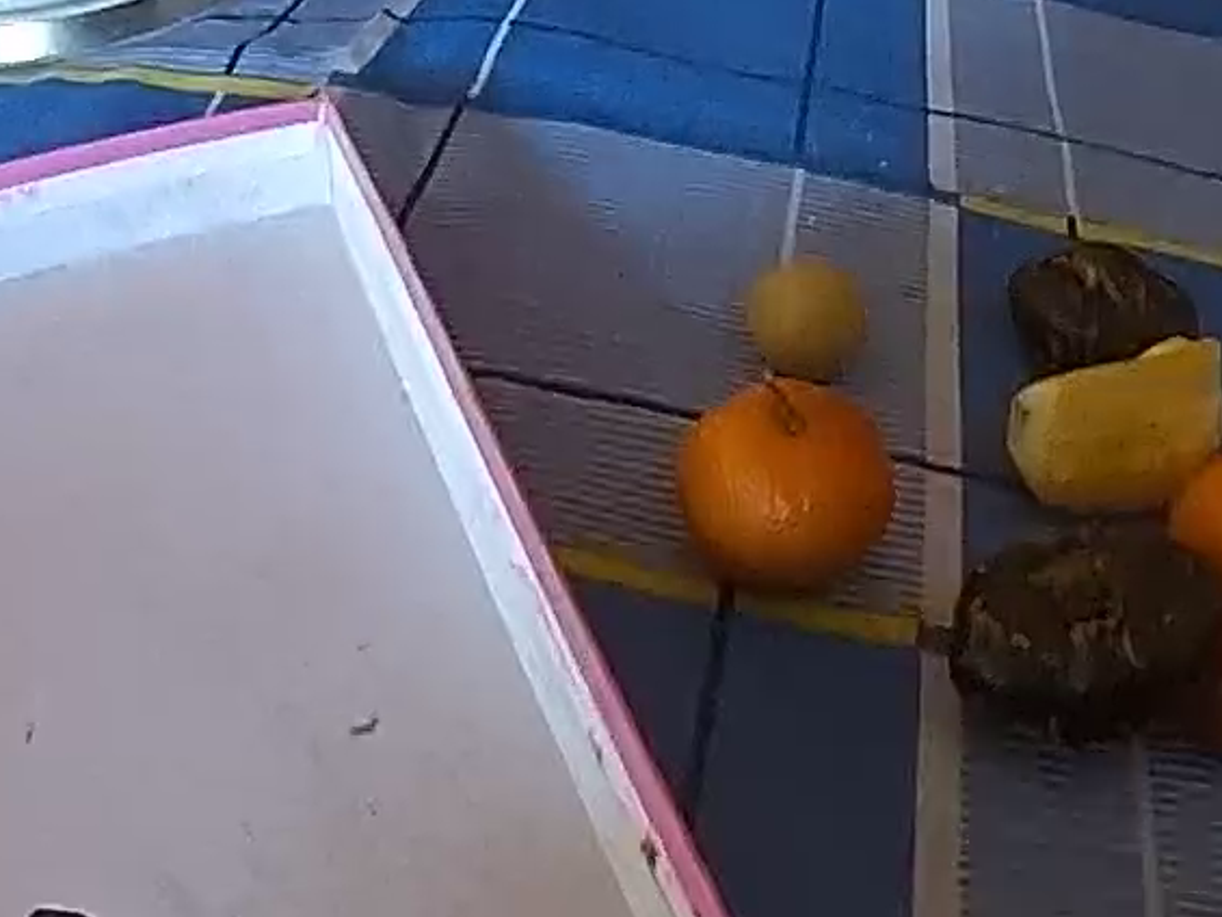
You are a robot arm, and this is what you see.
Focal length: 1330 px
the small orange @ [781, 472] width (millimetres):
39
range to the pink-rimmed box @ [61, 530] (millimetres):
242
